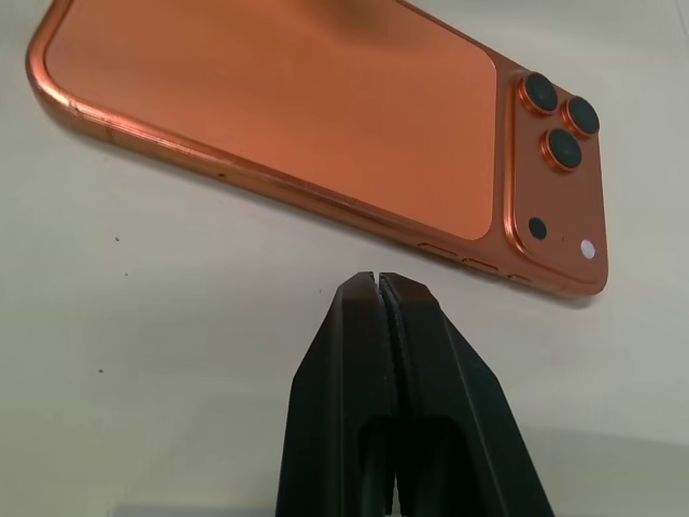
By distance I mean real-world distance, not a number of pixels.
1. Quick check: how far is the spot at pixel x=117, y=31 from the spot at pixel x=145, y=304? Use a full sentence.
Measured point to point, the spot at pixel x=117, y=31 and the spot at pixel x=145, y=304 are 6.0 cm apart.
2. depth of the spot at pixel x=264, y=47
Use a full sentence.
From the lens, the spot at pixel x=264, y=47 is about 10.6 cm away.
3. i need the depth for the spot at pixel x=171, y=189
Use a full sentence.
The camera's distance to the spot at pixel x=171, y=189 comes out to 9.8 cm.
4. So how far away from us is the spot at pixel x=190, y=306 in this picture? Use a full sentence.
The spot at pixel x=190, y=306 sits 9.3 cm from the camera.
